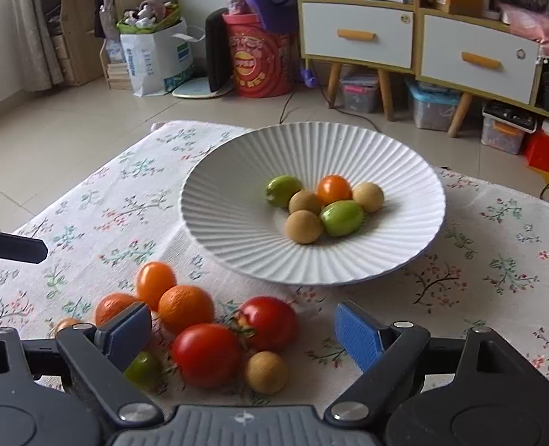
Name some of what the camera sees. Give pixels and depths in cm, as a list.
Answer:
- tan longan [267,371]: 18.6 cm
- green tomato [145,369]: 18.7 cm
- white ribbed plate [227,204]: 29.3 cm

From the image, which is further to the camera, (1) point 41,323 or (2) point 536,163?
(2) point 536,163

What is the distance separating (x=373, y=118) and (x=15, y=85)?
82.12 inches

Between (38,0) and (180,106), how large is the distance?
1.256 metres

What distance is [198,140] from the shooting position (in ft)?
1.429

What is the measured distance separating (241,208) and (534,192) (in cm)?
94.9

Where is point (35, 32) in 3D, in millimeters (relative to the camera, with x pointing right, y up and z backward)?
(-1358, 1118, -1522)

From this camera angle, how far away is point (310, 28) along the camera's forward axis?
103.4cm

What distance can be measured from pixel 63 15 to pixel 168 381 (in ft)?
7.133

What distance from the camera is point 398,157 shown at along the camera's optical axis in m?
0.310

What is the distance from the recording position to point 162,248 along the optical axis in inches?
11.57

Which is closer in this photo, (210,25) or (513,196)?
(513,196)

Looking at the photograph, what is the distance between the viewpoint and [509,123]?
2.891ft

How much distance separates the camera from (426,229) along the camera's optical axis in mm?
234

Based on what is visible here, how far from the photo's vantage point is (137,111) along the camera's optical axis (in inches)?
54.49

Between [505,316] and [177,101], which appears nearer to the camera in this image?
[505,316]

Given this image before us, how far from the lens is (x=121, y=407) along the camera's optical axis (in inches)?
2.07

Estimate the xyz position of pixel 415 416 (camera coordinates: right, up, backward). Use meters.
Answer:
(0.025, -0.033, -0.053)
